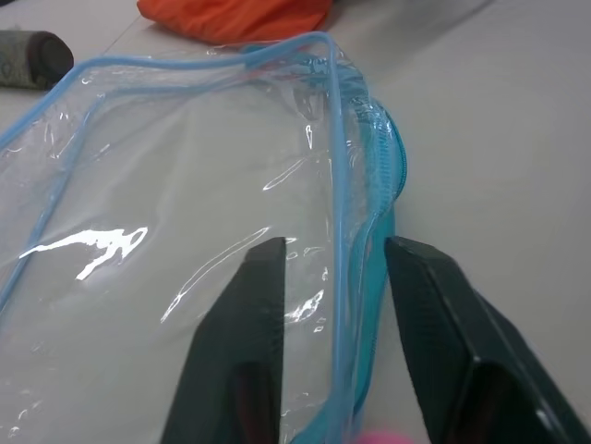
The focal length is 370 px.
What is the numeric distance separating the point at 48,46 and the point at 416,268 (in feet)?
1.13

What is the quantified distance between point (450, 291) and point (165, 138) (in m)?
0.21

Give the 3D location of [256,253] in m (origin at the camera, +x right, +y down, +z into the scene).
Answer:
(-0.009, 0.007, 0.085)

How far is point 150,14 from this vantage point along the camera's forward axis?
369 mm

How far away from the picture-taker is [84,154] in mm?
238

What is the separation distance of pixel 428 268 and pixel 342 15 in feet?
1.06

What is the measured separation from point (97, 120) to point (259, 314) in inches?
9.96

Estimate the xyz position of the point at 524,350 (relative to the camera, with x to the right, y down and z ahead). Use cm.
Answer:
(3.9, 2.1, 6.1)

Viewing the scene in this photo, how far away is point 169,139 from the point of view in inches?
9.06

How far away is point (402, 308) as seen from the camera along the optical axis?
8.5 cm

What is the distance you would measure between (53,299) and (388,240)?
16.9cm

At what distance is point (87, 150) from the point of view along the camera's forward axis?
9.48 inches

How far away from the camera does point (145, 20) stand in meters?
0.41

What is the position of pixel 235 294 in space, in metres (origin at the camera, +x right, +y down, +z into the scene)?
(-0.012, 0.014, 0.071)

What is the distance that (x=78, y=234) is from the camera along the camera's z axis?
7.84 inches

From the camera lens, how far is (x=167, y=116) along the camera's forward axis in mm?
244

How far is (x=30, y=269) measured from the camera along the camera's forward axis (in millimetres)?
193
